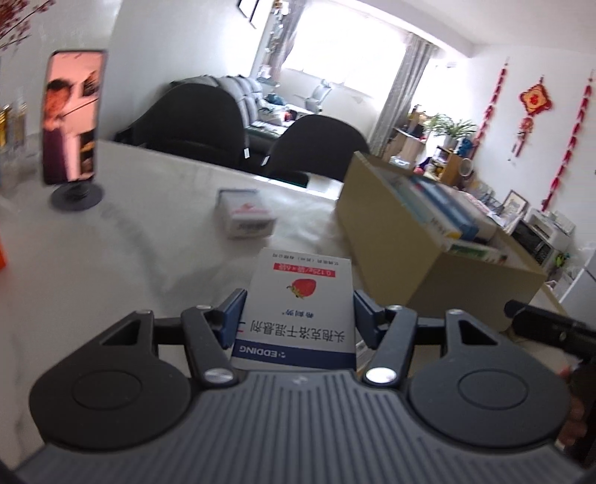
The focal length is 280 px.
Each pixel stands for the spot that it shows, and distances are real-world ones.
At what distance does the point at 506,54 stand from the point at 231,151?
3.637 metres

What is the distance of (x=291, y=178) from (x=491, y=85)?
3.239m

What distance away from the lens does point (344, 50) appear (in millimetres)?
3952

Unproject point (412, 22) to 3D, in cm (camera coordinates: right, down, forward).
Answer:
(156.5, -290.1, 281.8)

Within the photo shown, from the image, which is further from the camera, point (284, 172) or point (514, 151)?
point (514, 151)

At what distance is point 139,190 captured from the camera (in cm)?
36.2

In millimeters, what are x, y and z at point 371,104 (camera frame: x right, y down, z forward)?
(1276, -2245, 4464)

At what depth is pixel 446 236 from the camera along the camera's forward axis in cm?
33.7

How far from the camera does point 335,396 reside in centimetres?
5.4

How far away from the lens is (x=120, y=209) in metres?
0.311

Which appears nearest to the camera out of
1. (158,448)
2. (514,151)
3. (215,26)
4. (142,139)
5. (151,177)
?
(158,448)

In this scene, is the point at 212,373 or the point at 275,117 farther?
the point at 275,117

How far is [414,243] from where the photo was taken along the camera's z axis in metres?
0.255

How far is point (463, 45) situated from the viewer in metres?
2.887

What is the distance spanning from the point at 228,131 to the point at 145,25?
0.572 m

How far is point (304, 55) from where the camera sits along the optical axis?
13.215ft

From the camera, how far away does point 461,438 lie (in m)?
0.037

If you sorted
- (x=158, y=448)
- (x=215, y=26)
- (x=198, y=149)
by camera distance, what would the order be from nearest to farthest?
(x=158, y=448)
(x=198, y=149)
(x=215, y=26)

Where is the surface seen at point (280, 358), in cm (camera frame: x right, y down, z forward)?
(-0.8, 5.6, 11.3)

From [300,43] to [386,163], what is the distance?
4.585 m

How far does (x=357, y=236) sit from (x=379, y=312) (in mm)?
283

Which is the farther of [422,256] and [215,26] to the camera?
[215,26]

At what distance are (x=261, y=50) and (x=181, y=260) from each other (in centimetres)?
387.8
